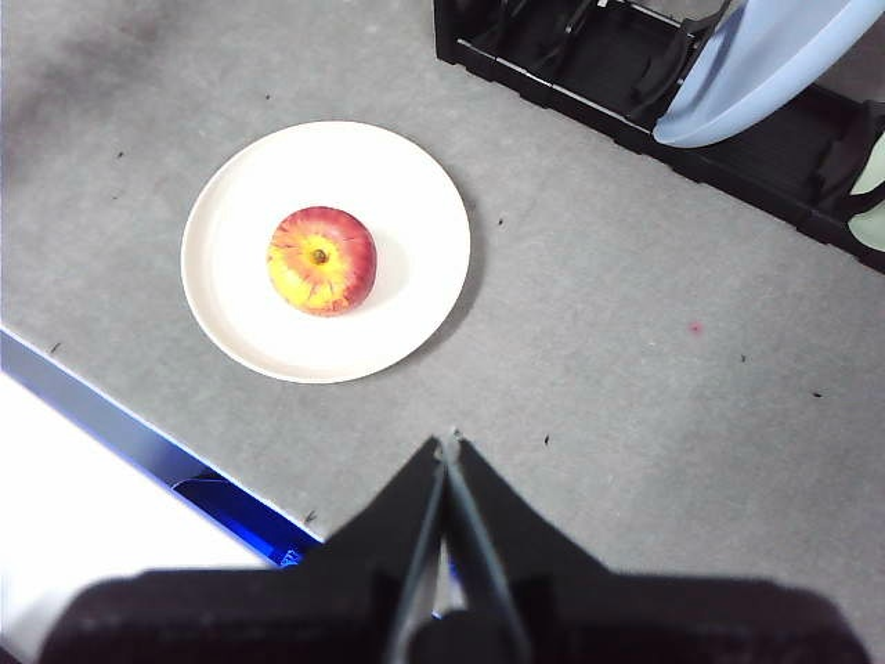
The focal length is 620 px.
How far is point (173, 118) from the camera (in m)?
0.497
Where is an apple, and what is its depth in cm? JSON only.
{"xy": [321, 252], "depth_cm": 39.3}
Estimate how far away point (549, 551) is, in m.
0.085
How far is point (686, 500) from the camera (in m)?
0.403
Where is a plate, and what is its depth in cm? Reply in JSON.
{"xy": [357, 169], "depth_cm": 48.1}
